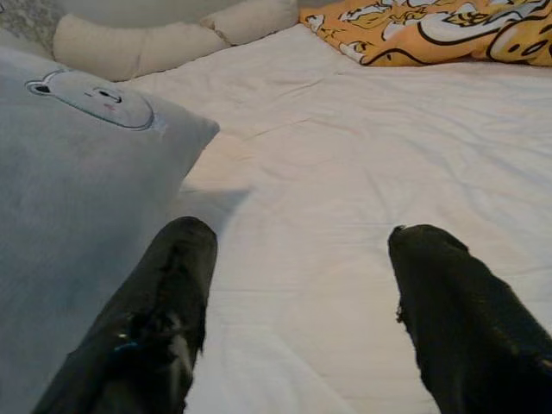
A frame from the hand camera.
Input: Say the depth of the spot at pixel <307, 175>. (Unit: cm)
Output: 42.7 cm
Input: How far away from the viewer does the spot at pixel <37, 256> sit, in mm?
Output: 202 mm
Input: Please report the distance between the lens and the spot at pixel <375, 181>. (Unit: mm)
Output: 380 mm
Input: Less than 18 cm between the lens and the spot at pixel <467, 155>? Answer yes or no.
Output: No
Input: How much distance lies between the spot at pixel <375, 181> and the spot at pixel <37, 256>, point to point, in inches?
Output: 12.1 in
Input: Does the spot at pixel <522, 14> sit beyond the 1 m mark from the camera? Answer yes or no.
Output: No
